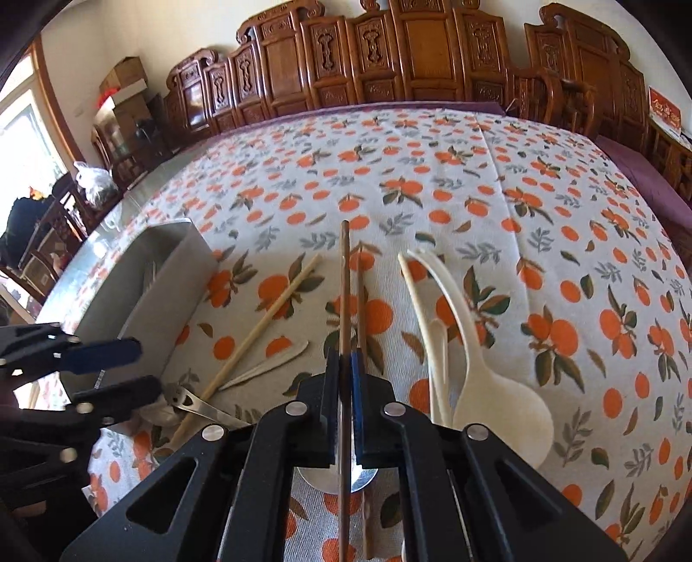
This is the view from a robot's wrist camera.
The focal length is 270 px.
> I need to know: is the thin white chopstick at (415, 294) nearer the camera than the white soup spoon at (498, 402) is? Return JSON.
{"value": false}
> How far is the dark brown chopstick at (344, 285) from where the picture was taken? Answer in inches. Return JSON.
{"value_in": 6.1}
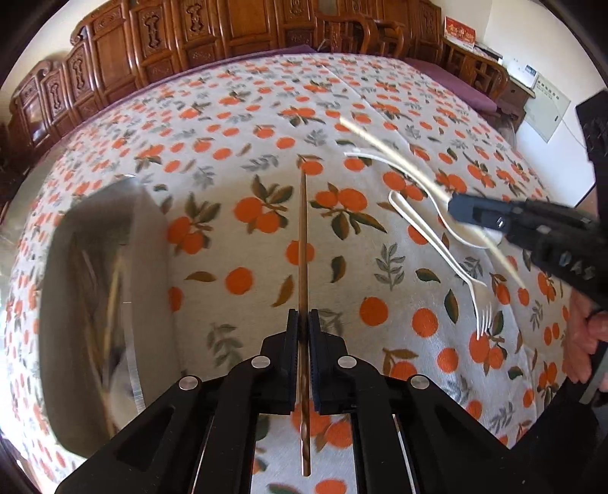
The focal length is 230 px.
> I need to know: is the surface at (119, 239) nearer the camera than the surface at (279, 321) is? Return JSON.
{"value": false}
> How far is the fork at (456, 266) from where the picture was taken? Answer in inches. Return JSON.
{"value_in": 6.1}
